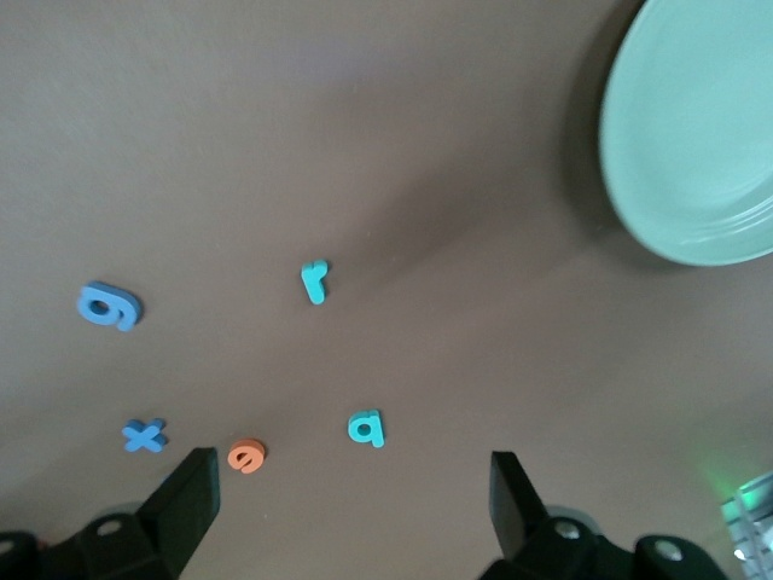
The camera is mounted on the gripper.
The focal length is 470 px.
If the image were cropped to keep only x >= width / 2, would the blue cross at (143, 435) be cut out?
Yes
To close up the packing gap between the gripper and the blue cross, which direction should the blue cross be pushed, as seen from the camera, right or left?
Right
